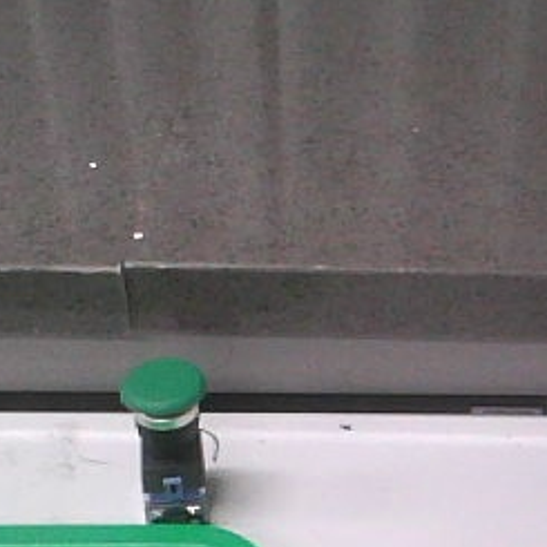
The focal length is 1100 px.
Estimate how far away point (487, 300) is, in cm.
54.7
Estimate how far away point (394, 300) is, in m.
0.548
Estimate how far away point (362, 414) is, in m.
0.595
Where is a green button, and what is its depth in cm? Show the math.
Position in the image: (161, 389)
Opposite edges: (120, 395), (204, 381)
Span in the image = √((204 − 120)² + (395 − 381)²) = 85 px
Physical span ≈ 3.7 cm
Depth = focal length × physical span ÷ span in the image = 1100 × 3.7 ÷ 85 = 47.9 cm
